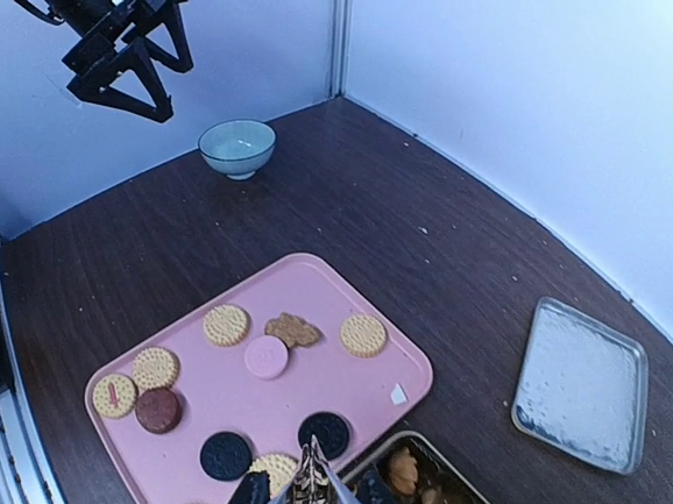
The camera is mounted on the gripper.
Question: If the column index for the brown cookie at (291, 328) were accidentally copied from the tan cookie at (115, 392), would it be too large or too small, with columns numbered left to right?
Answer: too small

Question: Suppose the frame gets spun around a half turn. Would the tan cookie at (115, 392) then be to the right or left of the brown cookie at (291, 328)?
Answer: right

